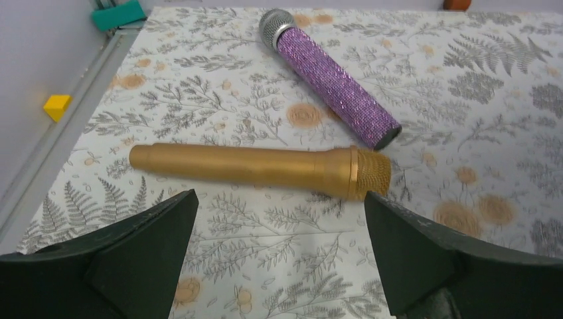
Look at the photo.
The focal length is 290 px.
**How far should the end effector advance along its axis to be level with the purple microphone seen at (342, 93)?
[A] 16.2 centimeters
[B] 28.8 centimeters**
[A]

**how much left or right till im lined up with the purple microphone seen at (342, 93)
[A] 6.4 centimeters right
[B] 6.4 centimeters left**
[A]

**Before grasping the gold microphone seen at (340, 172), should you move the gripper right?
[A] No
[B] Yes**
[B]

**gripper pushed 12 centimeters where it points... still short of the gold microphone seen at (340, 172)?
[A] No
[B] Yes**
[A]

